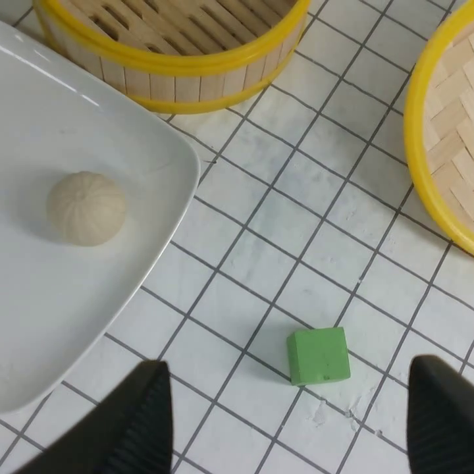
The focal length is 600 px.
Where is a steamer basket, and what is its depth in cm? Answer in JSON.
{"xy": [191, 53], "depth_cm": 46.3}
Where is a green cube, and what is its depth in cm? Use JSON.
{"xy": [317, 349], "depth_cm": 39.3}
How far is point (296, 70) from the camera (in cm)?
50.7
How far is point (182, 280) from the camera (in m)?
0.433
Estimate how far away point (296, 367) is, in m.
0.395
